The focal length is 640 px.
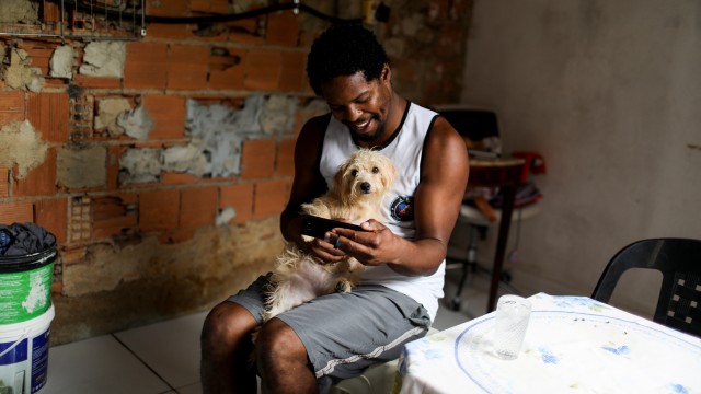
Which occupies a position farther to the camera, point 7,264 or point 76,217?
point 76,217

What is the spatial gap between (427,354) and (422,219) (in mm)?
630

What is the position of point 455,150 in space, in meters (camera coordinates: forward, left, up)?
(1.86, -0.31, 0.14)

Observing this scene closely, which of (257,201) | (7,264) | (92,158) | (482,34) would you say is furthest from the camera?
(482,34)

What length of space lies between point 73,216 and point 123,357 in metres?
0.60

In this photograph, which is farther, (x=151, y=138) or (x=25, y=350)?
(x=151, y=138)

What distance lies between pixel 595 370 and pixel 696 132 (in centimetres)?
209

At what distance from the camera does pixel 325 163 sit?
1.98 meters

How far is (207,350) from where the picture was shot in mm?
1707

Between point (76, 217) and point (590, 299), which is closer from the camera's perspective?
point (590, 299)

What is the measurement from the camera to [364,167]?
1779 mm

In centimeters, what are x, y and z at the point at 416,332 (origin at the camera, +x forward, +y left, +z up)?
(177, -18, -38)

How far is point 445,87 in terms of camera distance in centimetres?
385

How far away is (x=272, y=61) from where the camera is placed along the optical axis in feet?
9.68

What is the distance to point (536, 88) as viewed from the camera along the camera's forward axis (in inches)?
139

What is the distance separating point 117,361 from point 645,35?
111 inches

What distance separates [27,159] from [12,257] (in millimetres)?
482

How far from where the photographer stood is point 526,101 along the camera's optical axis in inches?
142

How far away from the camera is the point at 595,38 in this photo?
3.27m

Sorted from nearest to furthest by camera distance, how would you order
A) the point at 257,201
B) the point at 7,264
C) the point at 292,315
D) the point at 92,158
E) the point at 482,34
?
1. the point at 292,315
2. the point at 7,264
3. the point at 92,158
4. the point at 257,201
5. the point at 482,34

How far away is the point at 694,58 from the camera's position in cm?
292

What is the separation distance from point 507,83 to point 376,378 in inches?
94.7

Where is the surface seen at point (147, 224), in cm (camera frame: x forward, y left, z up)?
(274, 87, -12)
